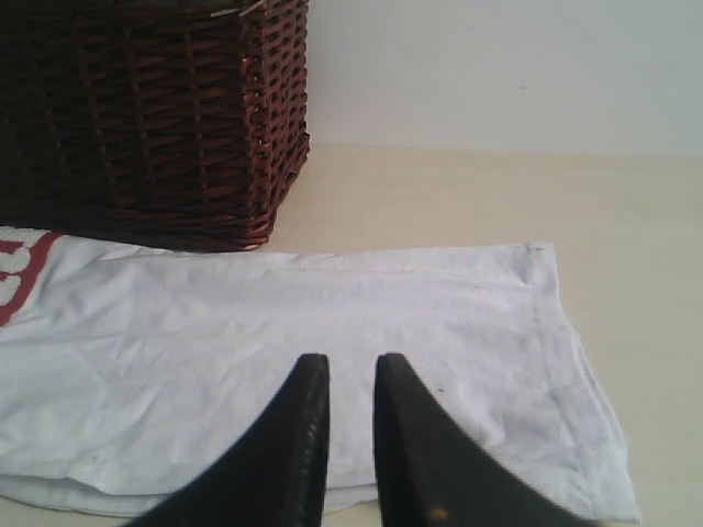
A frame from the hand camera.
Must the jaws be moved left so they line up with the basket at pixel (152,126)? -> Yes.
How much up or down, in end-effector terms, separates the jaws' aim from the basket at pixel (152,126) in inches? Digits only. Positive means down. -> -0.4
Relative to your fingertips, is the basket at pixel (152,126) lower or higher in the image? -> Higher.
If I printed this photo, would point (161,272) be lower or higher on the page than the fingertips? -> Higher.
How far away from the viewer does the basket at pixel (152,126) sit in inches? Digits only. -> 16.5
